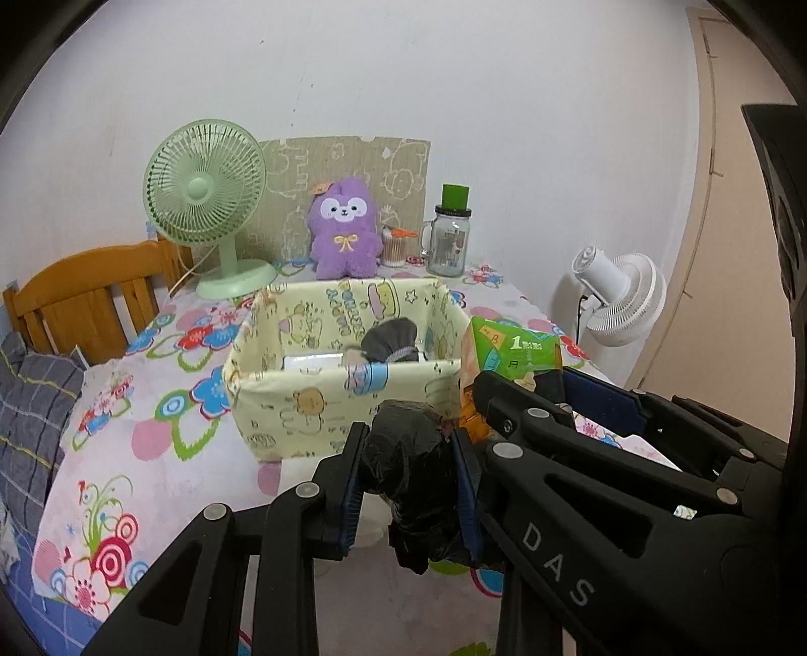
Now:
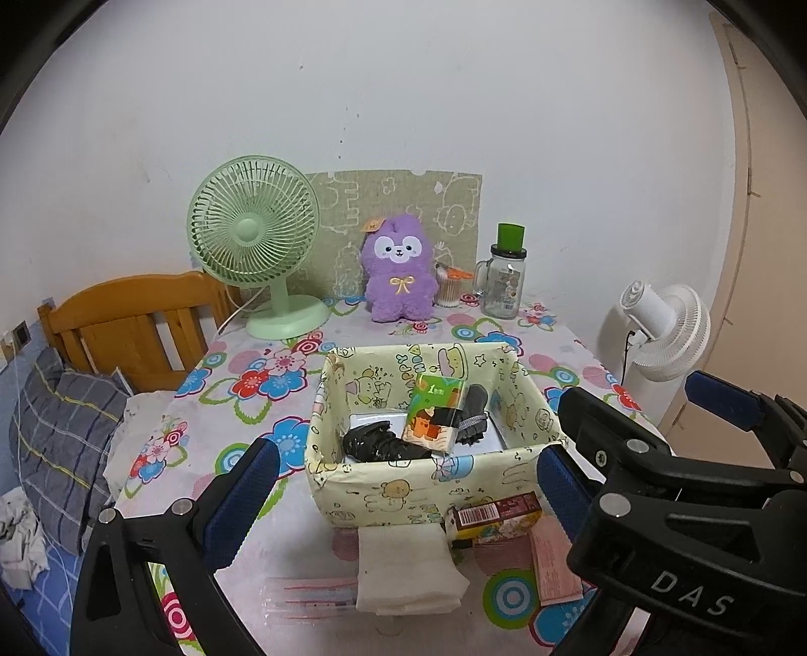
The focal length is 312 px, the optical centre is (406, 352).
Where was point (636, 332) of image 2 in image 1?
[588, 297]
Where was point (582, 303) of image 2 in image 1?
[533, 269]
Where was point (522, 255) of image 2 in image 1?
[467, 214]
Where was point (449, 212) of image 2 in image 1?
[396, 177]
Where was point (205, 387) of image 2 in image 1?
[152, 344]
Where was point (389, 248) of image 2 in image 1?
[334, 208]
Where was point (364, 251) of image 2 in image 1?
[311, 213]
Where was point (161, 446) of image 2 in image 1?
[108, 399]
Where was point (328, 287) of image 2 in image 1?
[277, 251]
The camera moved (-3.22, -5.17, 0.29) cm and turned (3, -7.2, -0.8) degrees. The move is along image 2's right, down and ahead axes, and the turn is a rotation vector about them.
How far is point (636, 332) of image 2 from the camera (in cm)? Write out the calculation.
Same point in image 1: (588, 297)
Lens distortion: too large to triangulate
Depth by eye ≈ 65.7 cm
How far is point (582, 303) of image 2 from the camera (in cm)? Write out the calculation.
Same point in image 1: (533, 269)
Lens distortion: too large to triangulate
Depth by eye ≈ 77.0 cm
